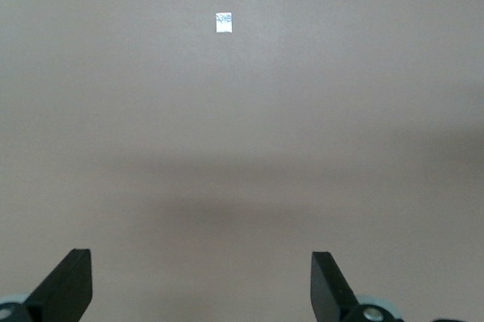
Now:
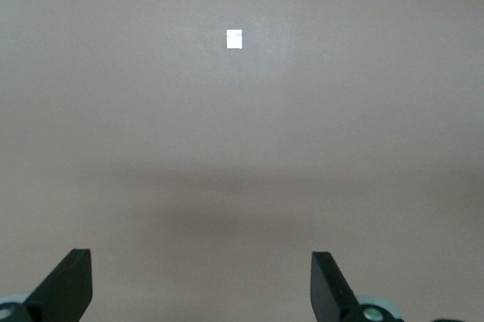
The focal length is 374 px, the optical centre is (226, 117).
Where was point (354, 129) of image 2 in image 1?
[348, 112]
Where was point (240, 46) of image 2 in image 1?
[230, 30]
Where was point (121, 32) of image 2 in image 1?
[109, 18]
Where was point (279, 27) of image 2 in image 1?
[270, 9]
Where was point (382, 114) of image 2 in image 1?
[377, 96]
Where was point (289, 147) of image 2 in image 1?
[282, 132]
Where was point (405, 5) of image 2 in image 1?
out of view
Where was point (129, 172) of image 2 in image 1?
[121, 160]
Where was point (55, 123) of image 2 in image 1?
[45, 112]
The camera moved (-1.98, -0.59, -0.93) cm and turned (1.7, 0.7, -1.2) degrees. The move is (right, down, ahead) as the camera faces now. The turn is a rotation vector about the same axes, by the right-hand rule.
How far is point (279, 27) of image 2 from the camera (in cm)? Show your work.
Same point in image 1: (270, 9)
Lens distortion: small
With the camera's turn undone = (270, 9) rotated by (-1.7, -0.7, 1.2) degrees = (267, 22)
Disparity in x = 267 - 279 = -12 px
Pixels from centre = 267 - 226 = 41 px
Depth = (focal length · move right - pixels from centre · move ahead) / disparity = (374 · (-1.98) - 41 · (-0.93)) / (-12) = (-740.52 - (-38.13)) / (-12) = -702.39 / (-12) = 58.5 cm
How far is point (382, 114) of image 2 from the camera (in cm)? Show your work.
Same point in image 1: (377, 96)
Lens distortion: small
With the camera's turn undone = (377, 96) rotated by (-1.7, -0.7, 1.2) degrees = (372, 110)
Disparity in x = 372 - 382 = -10 px
Pixels from centre = 372 - 226 = 146 px
Depth = (focal length · move right - pixels from centre · move ahead) / disparity = (374 · (-1.98) - 146 · (-0.93)) / (-10) = (-740.52 - (-135.78)) / (-10) = -604.74 / (-10) = 60.5 cm
